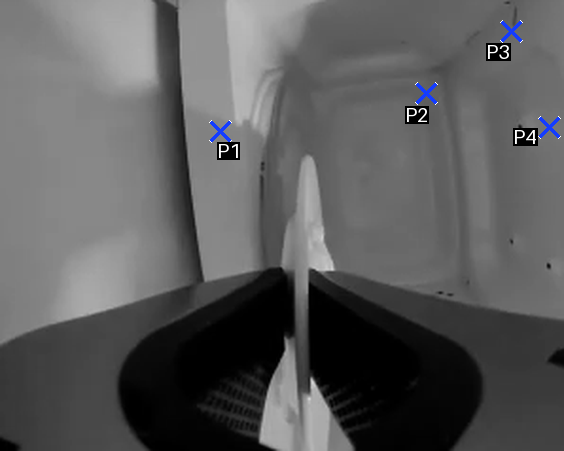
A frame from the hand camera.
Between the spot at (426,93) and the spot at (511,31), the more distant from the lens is the spot at (426,93).
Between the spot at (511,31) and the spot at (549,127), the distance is 8cm.
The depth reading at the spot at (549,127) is 15cm.
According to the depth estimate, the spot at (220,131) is 14cm from the camera.
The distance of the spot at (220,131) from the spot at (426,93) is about 30cm.
